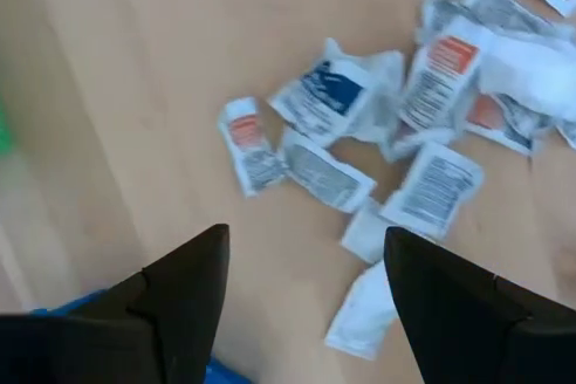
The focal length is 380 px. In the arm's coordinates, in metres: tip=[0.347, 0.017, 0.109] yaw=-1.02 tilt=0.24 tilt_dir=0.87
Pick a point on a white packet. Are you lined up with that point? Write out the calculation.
White packet: pixel (335, 183)
Where the gripper would land: (308, 187)
Error right in the image ≈ 0.015 m
Error up in the image ≈ 0.002 m
Image right, in the arm's axes = (cos(yaw), sin(yaw)) = (cos(-1.02), sin(-1.02)) = (0.523, -0.852)
Image up, in the arm's axes = (-sin(yaw), cos(yaw)) = (0.852, 0.523)
Move = error right × image right + error up × image up = 0.015 × (0.523, -0.852) + 0.002 × (0.852, 0.523) = (0.010, -0.012) m
Target = tip + move = (0.347, 0.017) + (0.010, -0.012) = (0.357, 0.005) m
Length of the move = √(0.010² + (-0.012)²) = 0.016 m
Lined up (within 0.02 m)? 0.016 < 0.02, so yes
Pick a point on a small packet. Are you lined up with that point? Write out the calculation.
Small packet: pixel (367, 315)
Where the gripper would land: (308, 187)
Error right in the image ≈ 0.038 m
Error up in the image ≈ -0.082 m
Image right, in the arm's axes = (cos(yaw), sin(yaw)) = (cos(-1.02), sin(-1.02)) = (0.523, -0.852)
Image up, in the arm's axes = (-sin(yaw), cos(yaw)) = (0.852, 0.523)
Move = error right × image right + error up × image up = 0.038 × (0.523, -0.852) + (-0.082) × (0.852, 0.523) = (-0.050, -0.075) m
Target = tip + move = (0.347, 0.017) + (-0.050, -0.075) = (0.297, -0.058) m
Length of the move = √((-0.050)² + (-0.075)²) = 0.090 m
Lined up (within 0.02 m)? 0.090 ≥ 0.02, so no
